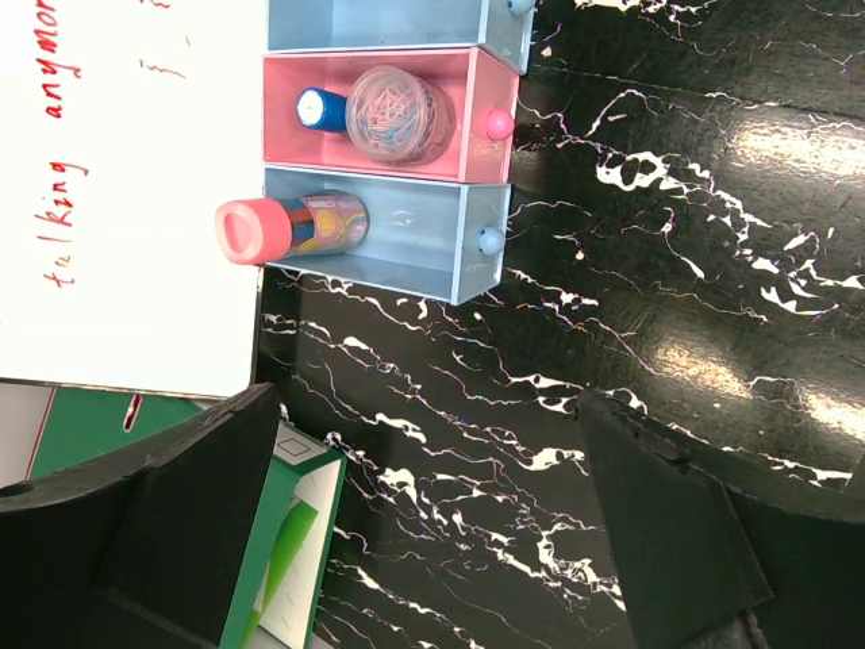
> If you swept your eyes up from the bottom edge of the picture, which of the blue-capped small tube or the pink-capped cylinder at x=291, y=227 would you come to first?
the pink-capped cylinder
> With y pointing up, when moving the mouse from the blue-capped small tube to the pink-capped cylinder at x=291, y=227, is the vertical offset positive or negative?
negative
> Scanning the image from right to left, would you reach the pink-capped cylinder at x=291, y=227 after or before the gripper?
after
